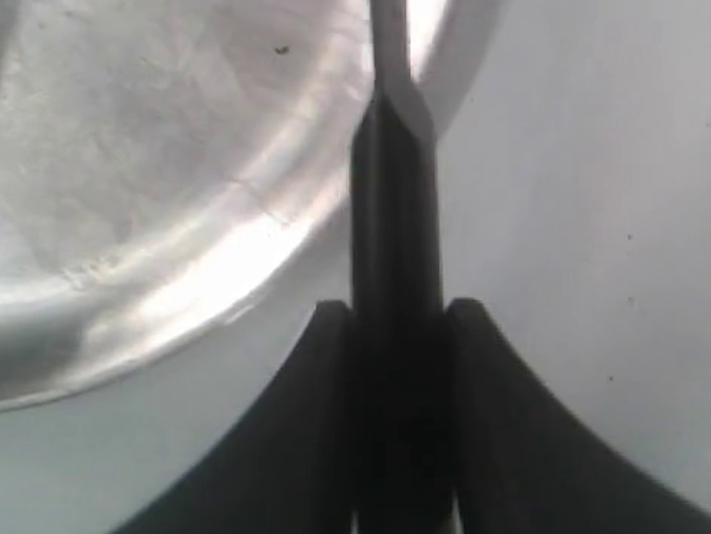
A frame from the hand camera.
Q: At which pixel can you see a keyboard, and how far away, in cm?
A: not visible
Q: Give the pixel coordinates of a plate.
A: (132, 101)
